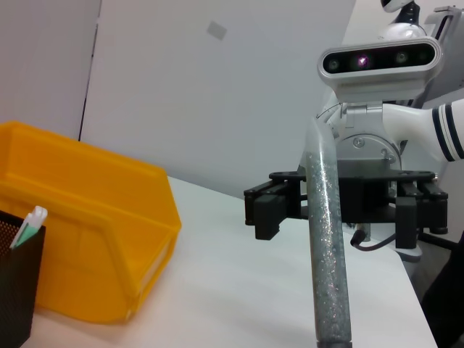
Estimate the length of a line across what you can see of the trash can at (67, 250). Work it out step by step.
Actual size ≈ 17.3 cm
Opposite edges: (49, 309), (98, 149)
Apparent size = √((98 - 49)² + (309 - 149)²) = 167 px
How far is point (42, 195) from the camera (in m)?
0.361
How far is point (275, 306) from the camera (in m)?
0.514
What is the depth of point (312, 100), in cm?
75.6
